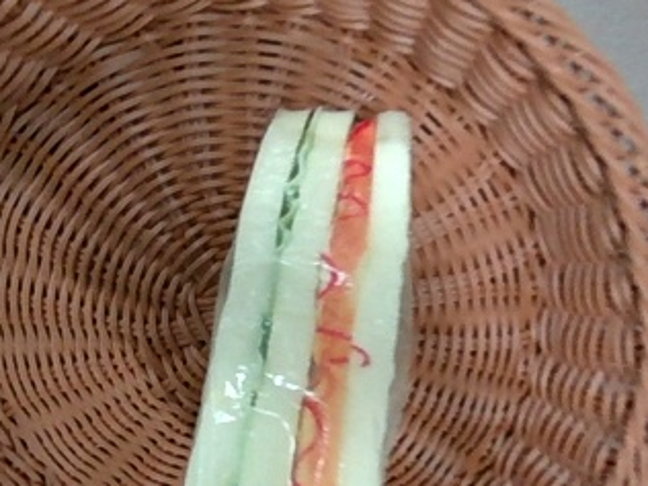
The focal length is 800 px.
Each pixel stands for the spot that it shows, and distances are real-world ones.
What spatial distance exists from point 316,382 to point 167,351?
4.39 inches

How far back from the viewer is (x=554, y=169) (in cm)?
26.5

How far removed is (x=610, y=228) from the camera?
25.4 centimetres

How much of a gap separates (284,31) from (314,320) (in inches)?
4.62

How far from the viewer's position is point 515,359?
29.7 cm

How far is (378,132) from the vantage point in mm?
251

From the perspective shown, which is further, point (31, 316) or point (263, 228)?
point (31, 316)

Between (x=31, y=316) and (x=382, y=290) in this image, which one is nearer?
(x=382, y=290)

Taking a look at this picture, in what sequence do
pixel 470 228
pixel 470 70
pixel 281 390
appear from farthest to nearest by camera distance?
pixel 470 228, pixel 470 70, pixel 281 390

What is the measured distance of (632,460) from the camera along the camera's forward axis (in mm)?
256

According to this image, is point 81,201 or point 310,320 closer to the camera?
point 310,320

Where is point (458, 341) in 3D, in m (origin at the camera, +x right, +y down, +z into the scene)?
(0.050, 0.036, 0.291)

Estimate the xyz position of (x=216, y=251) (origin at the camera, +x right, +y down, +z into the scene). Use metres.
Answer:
(-0.040, 0.003, 0.296)

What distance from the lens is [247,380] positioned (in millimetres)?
208

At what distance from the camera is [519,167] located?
281 mm

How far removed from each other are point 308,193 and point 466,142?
76mm

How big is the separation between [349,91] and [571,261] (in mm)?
99

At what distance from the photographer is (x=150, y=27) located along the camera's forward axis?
287mm

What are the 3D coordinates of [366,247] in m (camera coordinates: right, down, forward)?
(0.012, 0.001, 0.227)

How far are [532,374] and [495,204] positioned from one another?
2.66 inches

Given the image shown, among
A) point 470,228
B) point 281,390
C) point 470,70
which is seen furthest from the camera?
point 470,228

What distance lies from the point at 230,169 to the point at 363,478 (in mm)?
132

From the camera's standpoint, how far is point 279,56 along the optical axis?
11.13 inches
